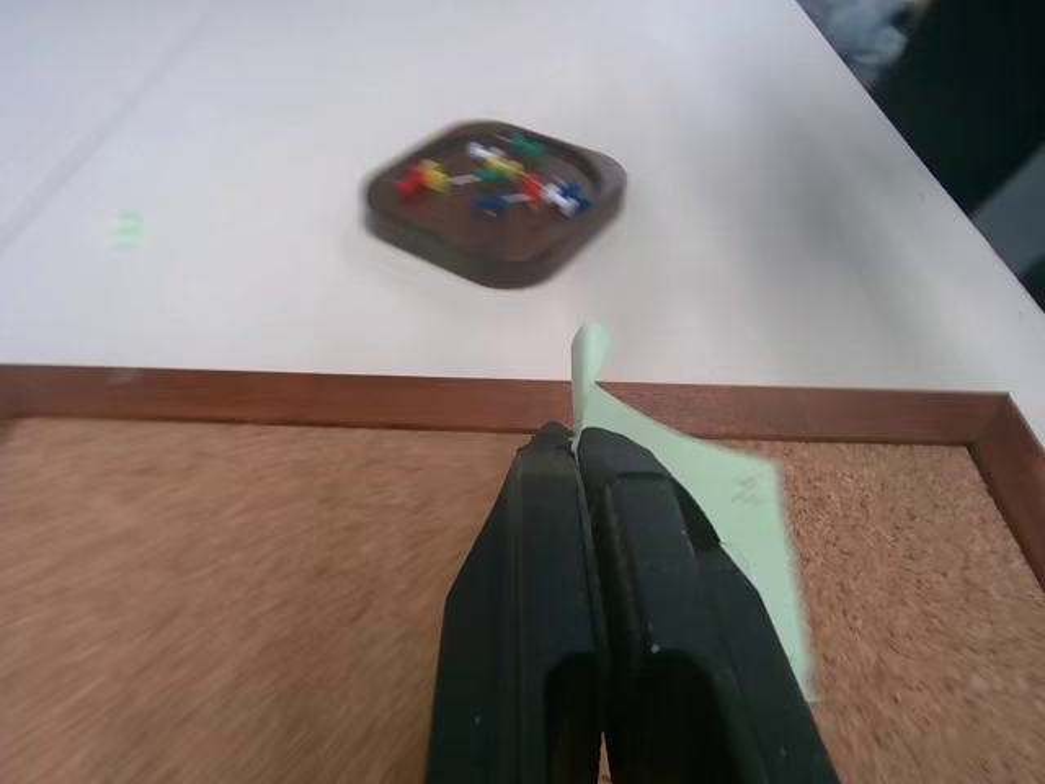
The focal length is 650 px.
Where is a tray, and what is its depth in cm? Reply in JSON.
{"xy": [490, 263], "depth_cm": 23.2}
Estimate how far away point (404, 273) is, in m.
0.24
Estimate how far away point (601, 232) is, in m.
0.26
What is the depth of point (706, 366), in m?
0.21
